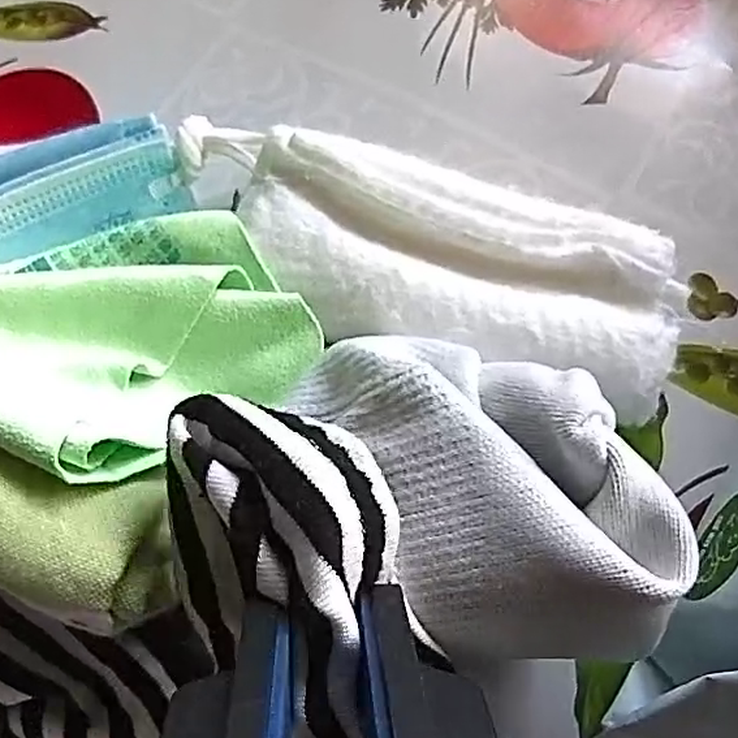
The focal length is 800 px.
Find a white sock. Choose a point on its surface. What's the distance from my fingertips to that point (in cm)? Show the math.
Where the fingertips would meet: pixel (321, 624), depth ~ 12.9 cm
White sock: pixel (544, 539), depth ~ 12.2 cm
Ahead = object depth - fingertip depth = 12.2 - 12.9 = -0.7 cm
Right of the fingertips ~ 3.5 cm
Down from the fingertips ~ -1.5 cm
Straight-line distance = sqrt(ahead**2 + right**2 + down**2) = sqrt((-0.7)**2 + 3.5**2 + (-1.5)**2) = 3.9 cm
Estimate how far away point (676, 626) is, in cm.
13.8
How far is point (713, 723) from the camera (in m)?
0.12
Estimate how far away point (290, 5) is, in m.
0.22
